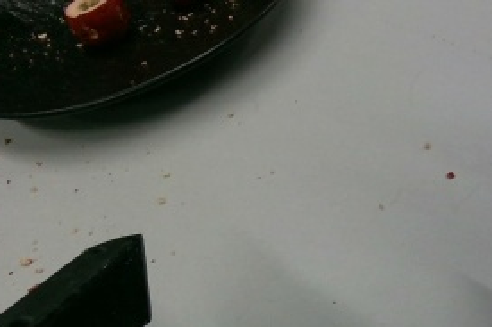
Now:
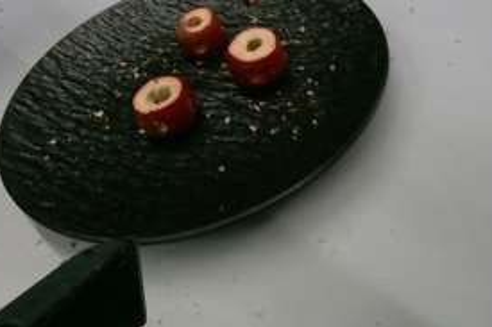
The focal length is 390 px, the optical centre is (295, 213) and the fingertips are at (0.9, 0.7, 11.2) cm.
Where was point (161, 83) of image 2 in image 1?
out of view
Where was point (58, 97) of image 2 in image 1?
[4, 24]
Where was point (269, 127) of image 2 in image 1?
[192, 30]
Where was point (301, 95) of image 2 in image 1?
[225, 2]
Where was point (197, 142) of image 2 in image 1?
[128, 49]
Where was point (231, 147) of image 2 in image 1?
[156, 48]
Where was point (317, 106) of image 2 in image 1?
[236, 7]
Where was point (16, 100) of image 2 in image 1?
out of view
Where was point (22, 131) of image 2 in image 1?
out of view
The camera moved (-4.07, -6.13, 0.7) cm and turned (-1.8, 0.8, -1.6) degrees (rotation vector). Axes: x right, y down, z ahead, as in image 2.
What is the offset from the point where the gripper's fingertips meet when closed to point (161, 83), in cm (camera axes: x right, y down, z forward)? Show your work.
Same point in image 1: out of view, so can't triangulate
Depth: about 19.4 cm
Right of the camera = (x - centre x) * depth / focal length = (161 - 295) * 19.4 / 390 = -6.7 cm
Down from the camera = (y - centre y) * depth / focal length = (83 - 213) * 19.4 / 390 = -6.5 cm
Offset = (right, down, depth) - fingertips = (-6.7, -6.5, 19.4) - (0.9, 0.7, 11.2) = (-7.6, -7.2, 8.2) cm
Between the fingers? no
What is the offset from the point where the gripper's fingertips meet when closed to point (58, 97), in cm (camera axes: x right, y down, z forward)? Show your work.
Same point in image 1: (4, 24)
Lens distortion: small
Corrected for the turn = (4, 24) rotated by (1.8, -0.8, 1.6) degrees = (-4, -2)
Disparity in y = -2 - 97 = -99 px
Pixels from centre = -2 - 213 = -215 px
Depth = (focal length * move down - pixels from centre * move ahead) / disparity = (390 * (-6.13) - (-215) * 0.7) / (-99) = (-2390.7 - (-150.5)) / (-99) = -2240.2 / (-99) = 22.6 cm
Right of the camera: about -13.9 cm
Down from the camera: about -6.8 cm
Offset = (right, down, depth) - fingertips = (-13.9, -6.8, 22.6) - (0.9, 0.7, 11.2) = (-14.8, -7.5, 11.4) cm
Between the fingers? no
